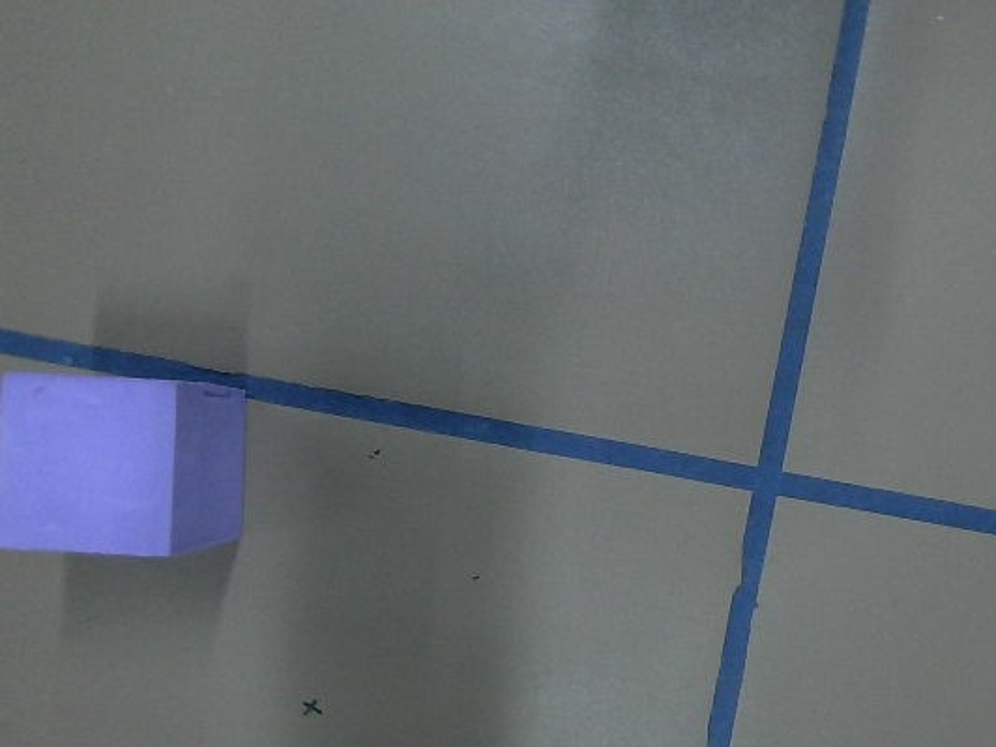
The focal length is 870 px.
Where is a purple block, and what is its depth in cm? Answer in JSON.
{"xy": [118, 467], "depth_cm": 29.2}
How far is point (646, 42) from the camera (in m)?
0.355
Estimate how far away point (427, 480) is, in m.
0.357
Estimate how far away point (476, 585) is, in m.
0.358
